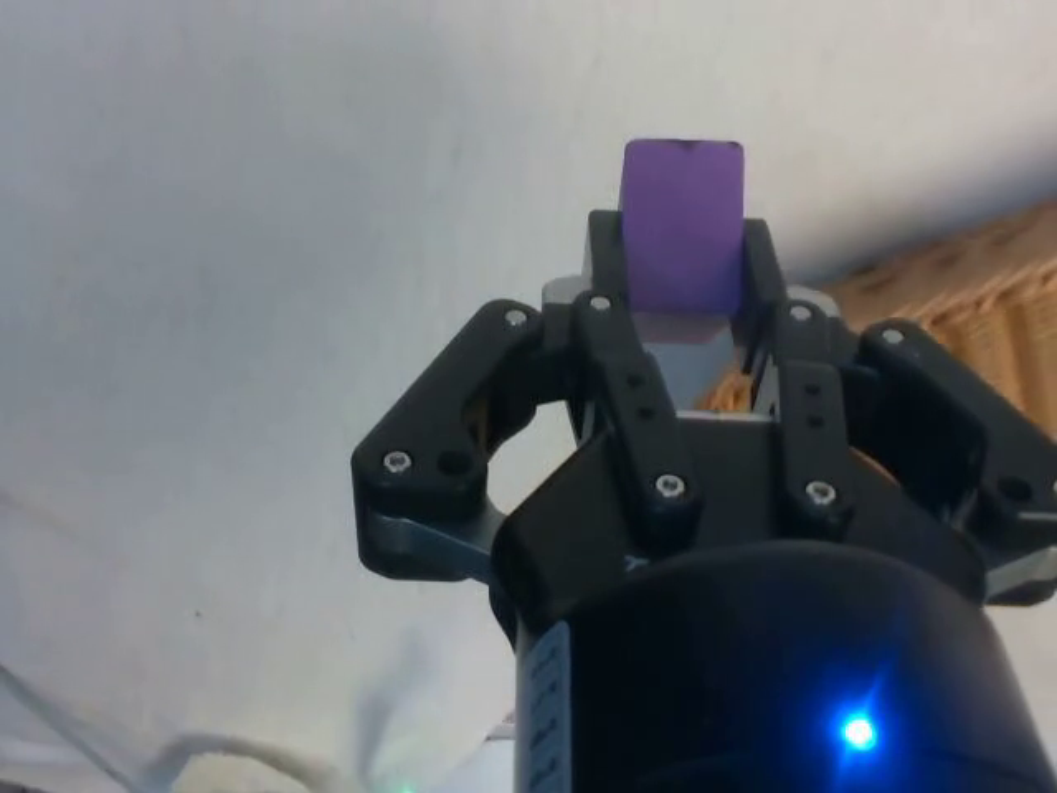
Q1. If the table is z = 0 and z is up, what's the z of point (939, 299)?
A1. Approximately 62 millimeters.

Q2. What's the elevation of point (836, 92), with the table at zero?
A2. Approximately 0 millimeters.

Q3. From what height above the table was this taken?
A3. Approximately 366 millimeters.

